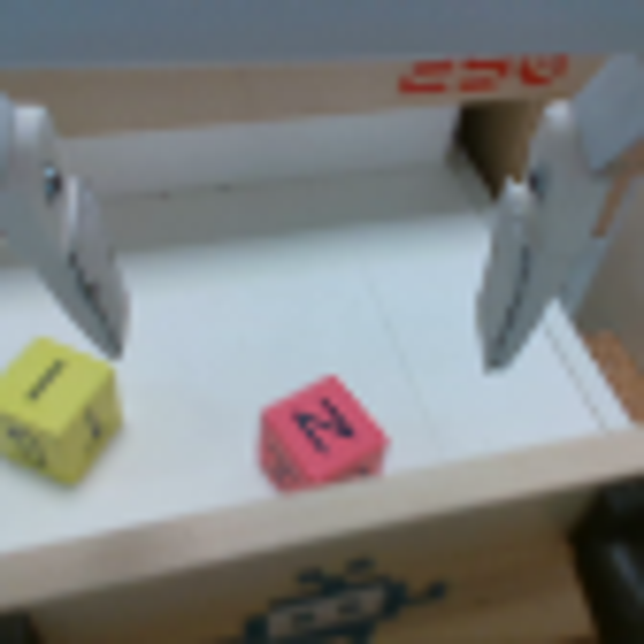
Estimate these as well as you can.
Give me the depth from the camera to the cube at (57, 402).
That's 0.283 meters.
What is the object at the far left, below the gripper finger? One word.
Cube
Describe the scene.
A gripper with two grey fingers is held over an open wooden drawer with a white bottom. Inside the drawer are a yellow cube and a pinkish-red cube, both with dark markings. The drawer's front has a dark pixel-style figure on it, and there is red lettering near the top of the view.
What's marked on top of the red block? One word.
N
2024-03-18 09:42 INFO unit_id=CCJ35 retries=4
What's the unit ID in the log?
The unit ID is CCJ35.
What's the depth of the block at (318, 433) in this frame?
Somewhere near 0.287 meters.
